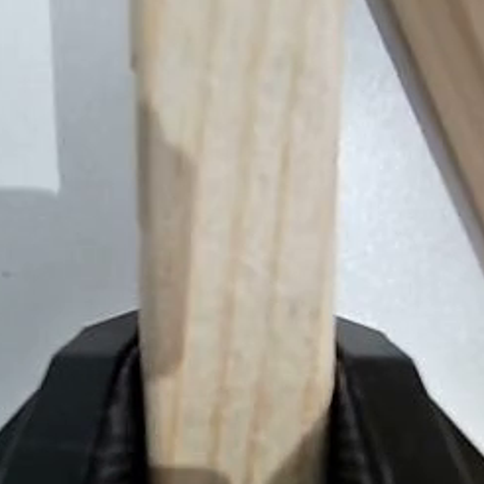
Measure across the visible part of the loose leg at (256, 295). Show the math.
Actual span ≈ 2.2 cm
Endpoints: (142, 295), (333, 295)
Span in the image = 333 - 142 = 191 px
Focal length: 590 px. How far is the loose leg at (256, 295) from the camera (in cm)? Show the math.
Depth = focal length * actual span / span in the image = 590 * 2.2 / 191 = 6.8 cm
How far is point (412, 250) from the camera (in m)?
0.124
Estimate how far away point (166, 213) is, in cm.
6.7
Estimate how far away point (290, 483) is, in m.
0.070
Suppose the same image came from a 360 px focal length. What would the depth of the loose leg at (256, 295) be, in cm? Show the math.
Depth = focal length * actual span / span in the image = 360 * 2.2 / 191 = 4.1 cm
